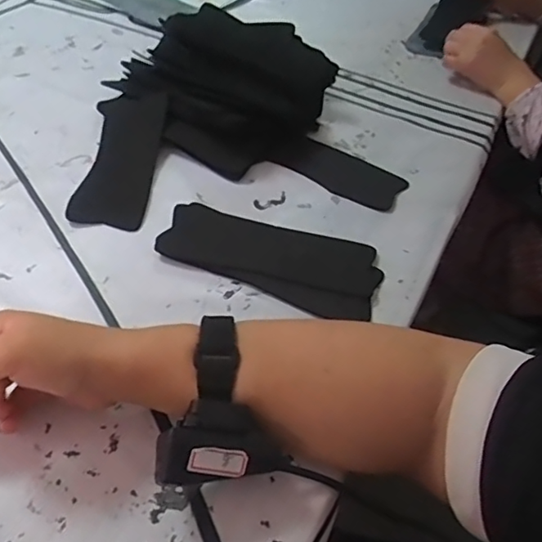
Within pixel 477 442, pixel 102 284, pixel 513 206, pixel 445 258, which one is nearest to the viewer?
pixel 477 442

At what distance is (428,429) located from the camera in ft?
1.100

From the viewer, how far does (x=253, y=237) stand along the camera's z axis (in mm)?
503

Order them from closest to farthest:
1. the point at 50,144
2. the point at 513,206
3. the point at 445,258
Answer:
the point at 50,144 < the point at 513,206 < the point at 445,258

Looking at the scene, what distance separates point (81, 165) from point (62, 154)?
30mm

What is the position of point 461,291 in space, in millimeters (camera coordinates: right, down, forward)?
(339, 36, 965)

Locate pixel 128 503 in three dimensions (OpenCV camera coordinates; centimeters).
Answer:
(-8.8, 14.4, 33.8)

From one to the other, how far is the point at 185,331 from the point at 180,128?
319mm

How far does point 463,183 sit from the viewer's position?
617 millimetres

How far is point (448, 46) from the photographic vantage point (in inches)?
30.95

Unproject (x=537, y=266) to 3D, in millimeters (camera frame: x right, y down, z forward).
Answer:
(403, -6, 818)

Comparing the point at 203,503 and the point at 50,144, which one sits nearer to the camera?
the point at 203,503

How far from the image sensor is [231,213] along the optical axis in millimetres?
542

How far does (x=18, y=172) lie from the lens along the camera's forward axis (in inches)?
21.76

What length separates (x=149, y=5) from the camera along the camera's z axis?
2.873 feet

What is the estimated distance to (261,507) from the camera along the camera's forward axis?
34.3cm

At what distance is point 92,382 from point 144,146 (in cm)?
33.4

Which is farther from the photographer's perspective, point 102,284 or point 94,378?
point 102,284

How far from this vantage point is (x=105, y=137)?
1.962 ft

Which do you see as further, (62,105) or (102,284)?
(62,105)

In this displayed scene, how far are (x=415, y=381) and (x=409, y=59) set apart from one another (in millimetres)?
658

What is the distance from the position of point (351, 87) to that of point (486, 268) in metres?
0.354

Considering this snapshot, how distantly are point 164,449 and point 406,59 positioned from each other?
73.0 centimetres
